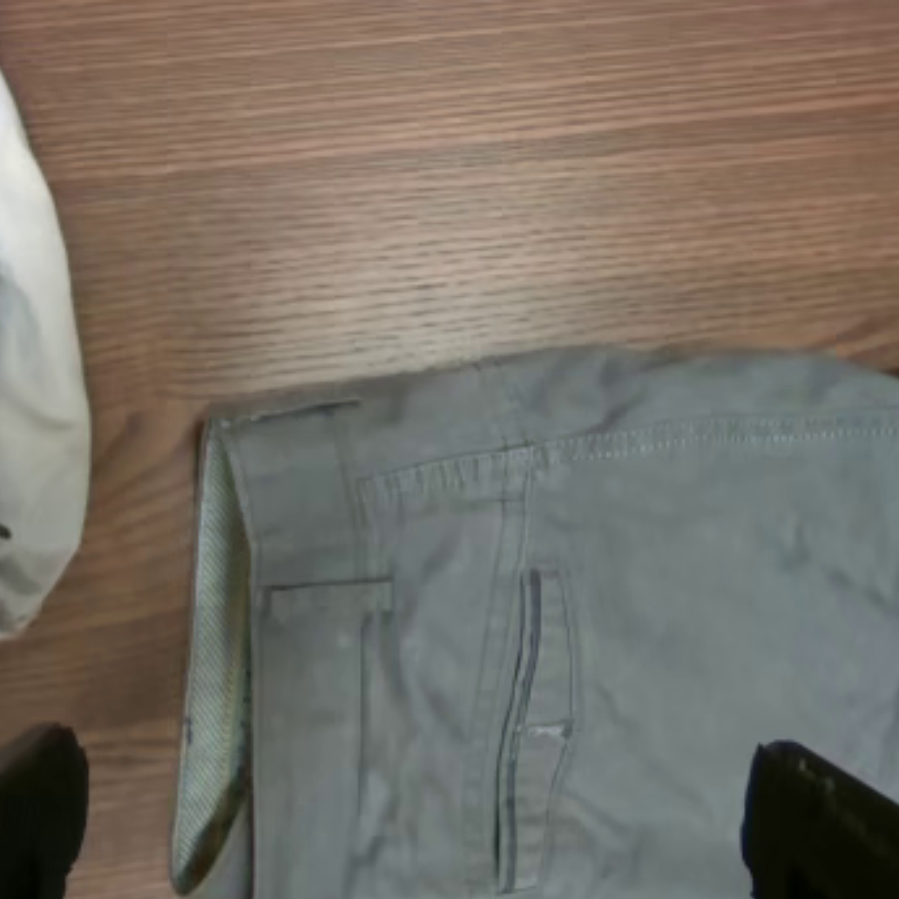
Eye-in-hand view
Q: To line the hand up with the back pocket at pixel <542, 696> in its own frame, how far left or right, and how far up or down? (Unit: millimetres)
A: Move the gripper 51 mm to the right and 170 mm down.
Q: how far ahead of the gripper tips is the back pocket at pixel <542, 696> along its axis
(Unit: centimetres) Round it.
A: 21 cm ahead.
